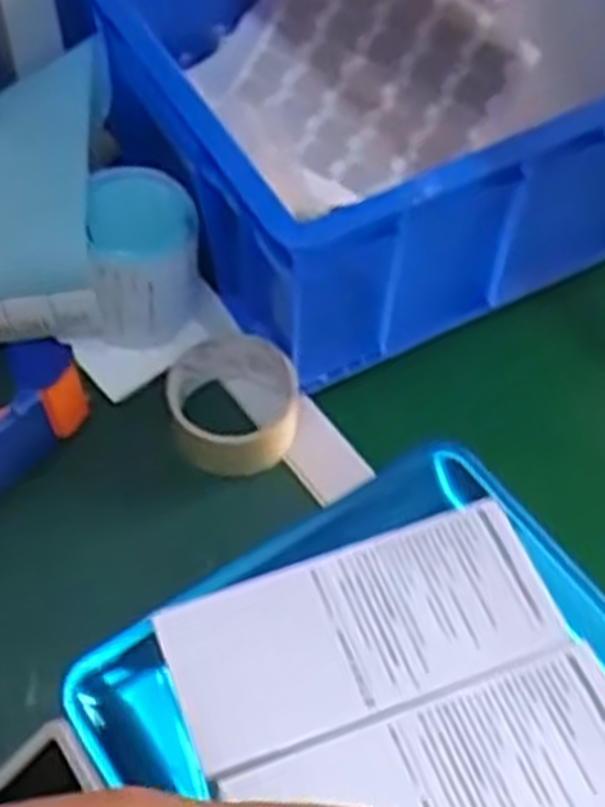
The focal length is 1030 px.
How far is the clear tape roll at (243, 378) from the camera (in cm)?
66.0
